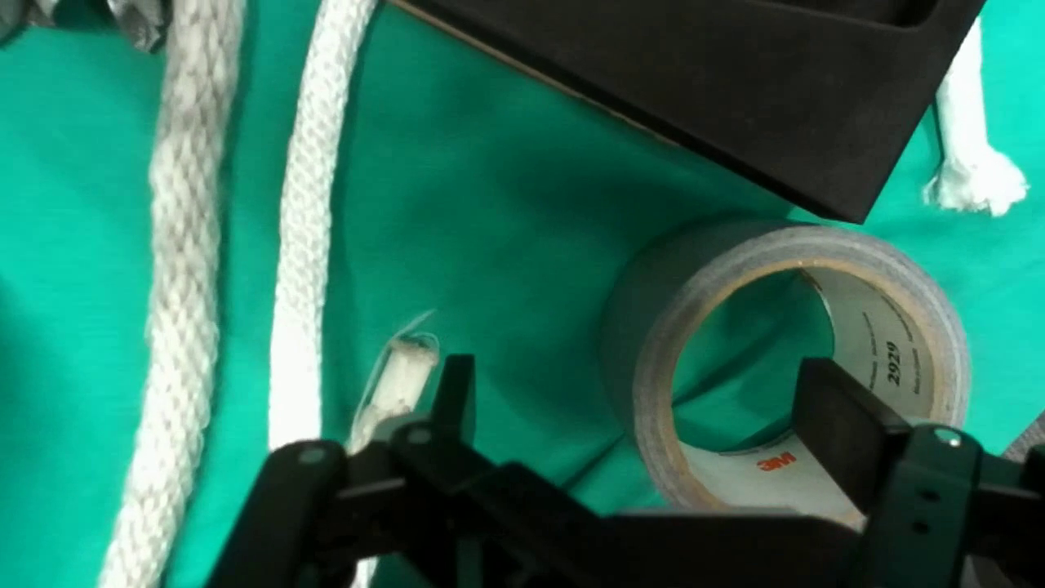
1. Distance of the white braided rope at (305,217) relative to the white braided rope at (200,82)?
Around 45 millimetres
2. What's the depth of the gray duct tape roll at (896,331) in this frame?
Around 172 millimetres
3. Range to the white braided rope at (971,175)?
Around 190 millimetres
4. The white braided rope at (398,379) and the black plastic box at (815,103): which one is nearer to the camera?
The black plastic box
